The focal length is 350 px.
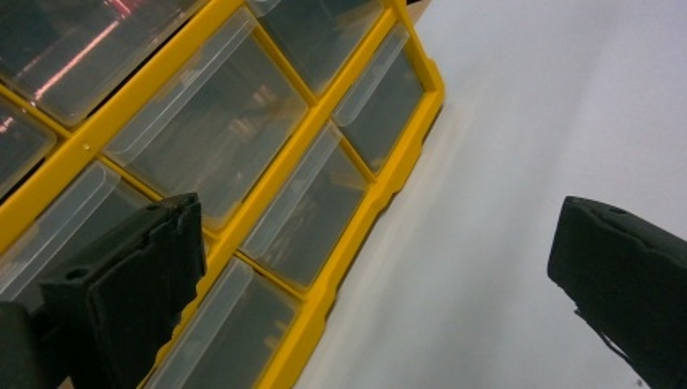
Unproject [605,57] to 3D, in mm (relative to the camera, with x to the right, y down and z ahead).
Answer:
(225, -118, 301)

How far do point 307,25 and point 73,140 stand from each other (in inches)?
6.45

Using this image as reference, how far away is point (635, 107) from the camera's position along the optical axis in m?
0.258

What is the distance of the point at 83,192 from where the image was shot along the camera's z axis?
0.161m

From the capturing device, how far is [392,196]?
13.20 inches

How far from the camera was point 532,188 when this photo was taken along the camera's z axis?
263 mm

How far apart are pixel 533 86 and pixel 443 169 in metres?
0.115

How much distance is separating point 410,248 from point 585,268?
210mm

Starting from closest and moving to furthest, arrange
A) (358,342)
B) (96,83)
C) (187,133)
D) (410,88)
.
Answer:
1. (96,83)
2. (187,133)
3. (358,342)
4. (410,88)

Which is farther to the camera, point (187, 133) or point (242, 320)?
point (242, 320)

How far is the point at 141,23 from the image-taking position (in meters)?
0.182

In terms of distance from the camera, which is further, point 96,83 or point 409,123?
point 409,123

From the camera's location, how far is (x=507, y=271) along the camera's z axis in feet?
0.775

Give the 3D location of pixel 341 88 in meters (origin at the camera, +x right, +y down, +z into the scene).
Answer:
(-0.002, -0.083, 0.273)

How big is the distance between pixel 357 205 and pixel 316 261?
63 millimetres

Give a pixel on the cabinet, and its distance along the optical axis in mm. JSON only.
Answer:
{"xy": [243, 162], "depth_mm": 231}

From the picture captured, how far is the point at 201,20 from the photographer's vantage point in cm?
19.5

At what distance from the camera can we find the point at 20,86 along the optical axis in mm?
154
